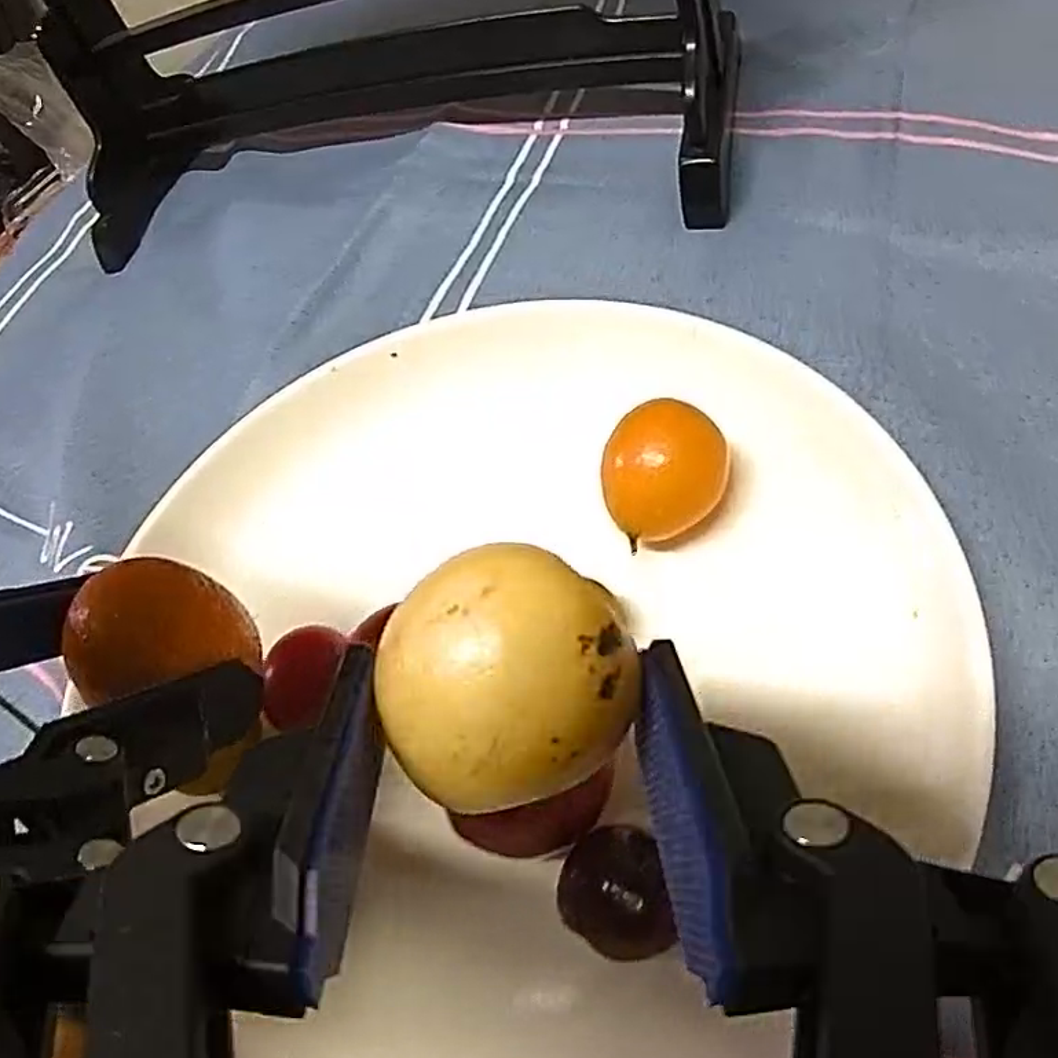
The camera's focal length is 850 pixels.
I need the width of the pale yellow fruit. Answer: Approx. 3.3cm
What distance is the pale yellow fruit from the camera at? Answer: Approx. 9.8cm
